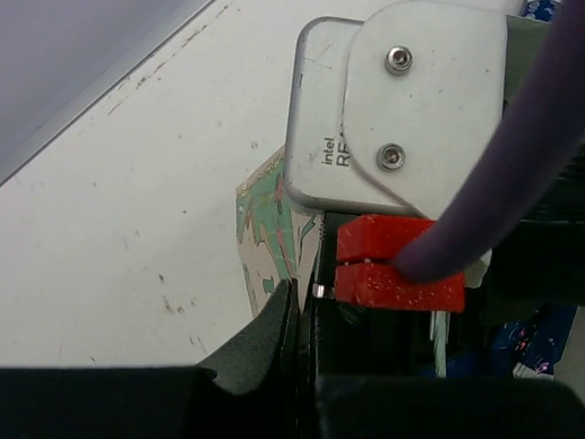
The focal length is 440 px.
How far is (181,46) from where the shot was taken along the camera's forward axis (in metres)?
0.49

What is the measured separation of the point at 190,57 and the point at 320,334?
1.481 feet

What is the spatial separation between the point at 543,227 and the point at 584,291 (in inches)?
0.89

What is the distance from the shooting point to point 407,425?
3.1 centimetres

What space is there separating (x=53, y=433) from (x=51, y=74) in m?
0.54

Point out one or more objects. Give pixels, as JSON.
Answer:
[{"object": "patterned paper", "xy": [260, 227]}]

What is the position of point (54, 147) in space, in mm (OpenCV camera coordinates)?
(-259, -78, 503)

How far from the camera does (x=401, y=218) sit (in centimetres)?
8.0

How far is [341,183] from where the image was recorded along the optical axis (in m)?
0.09

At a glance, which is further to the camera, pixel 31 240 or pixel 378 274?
pixel 31 240

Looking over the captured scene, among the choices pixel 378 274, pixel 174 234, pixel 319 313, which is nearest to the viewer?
pixel 378 274

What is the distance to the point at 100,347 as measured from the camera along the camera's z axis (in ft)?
1.49

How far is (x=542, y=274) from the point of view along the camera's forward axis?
13.2 cm

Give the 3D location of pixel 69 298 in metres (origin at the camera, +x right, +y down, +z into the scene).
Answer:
(-0.230, 0.082, 0.469)

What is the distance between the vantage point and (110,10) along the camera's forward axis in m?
0.47

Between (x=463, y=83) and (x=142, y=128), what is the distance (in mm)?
446

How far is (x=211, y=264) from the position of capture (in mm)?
443

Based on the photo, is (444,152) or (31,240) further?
(31,240)
